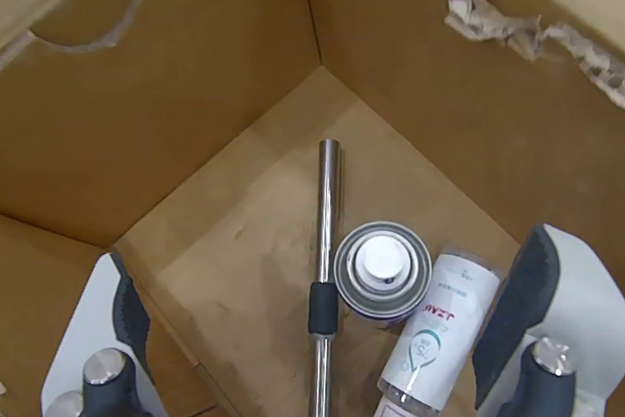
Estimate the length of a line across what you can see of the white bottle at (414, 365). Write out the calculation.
Physical size ~ 3.8 cm
Opposite edges: (390, 354), (454, 384)
Size in pixels = sqrt((454 - 390)**2 + (384 - 354)**2) = 71 px
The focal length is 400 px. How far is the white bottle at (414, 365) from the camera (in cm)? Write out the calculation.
Distance from the camera = focal length * physical size / size in pixels = 400 * 3.8 / 71 = 21.4 cm
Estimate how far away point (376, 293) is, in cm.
17.2
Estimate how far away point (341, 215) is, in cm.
28.5
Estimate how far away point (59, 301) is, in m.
0.21
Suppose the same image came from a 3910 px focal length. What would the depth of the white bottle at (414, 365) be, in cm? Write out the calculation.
Distance from the camera = focal length * physical size / size in pixels = 3910 * 3.8 / 71 = 209.3 cm
